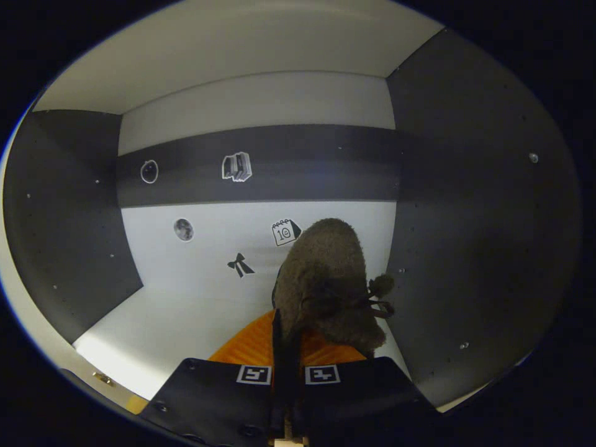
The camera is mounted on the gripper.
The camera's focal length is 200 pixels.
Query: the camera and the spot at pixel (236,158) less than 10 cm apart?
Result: no
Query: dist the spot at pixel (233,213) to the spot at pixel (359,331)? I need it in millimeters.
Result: 239 mm
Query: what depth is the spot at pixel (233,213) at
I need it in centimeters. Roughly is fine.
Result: 28 cm
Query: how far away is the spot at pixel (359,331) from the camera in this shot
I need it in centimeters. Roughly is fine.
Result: 10 cm
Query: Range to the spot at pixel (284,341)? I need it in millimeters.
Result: 94 mm
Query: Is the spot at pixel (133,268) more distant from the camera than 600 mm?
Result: no
